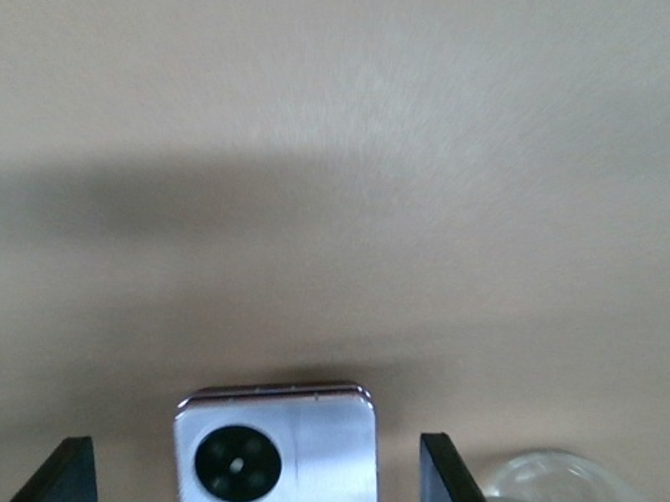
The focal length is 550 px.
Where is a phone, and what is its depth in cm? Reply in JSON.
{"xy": [277, 461], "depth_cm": 20.4}
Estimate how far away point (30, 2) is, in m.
0.191
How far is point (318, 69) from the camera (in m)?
0.198
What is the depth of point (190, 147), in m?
0.200
